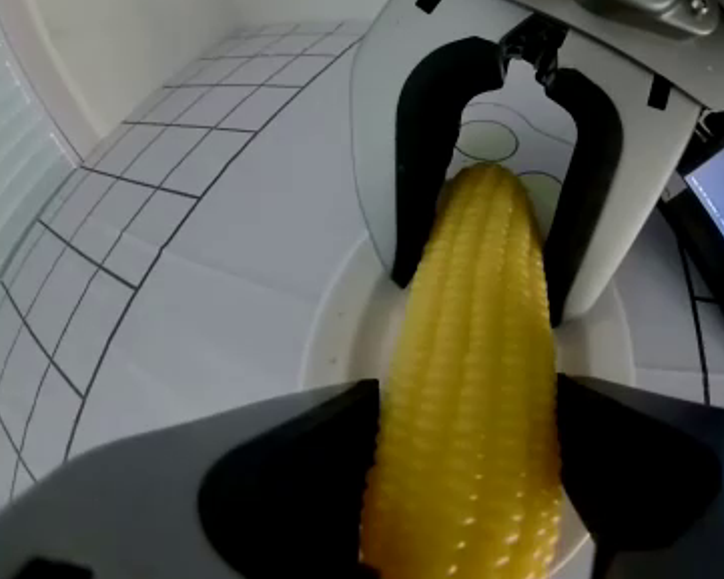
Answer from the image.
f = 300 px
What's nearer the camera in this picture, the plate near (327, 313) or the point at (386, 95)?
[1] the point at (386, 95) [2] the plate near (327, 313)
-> 1
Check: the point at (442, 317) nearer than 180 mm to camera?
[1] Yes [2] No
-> 1
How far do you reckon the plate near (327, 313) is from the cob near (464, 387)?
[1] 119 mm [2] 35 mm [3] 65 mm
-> 3
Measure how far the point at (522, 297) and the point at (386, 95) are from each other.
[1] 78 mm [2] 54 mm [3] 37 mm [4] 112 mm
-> 1
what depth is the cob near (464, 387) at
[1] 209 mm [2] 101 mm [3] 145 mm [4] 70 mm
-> 4
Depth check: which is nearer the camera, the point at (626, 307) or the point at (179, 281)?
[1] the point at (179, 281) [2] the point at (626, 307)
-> 2
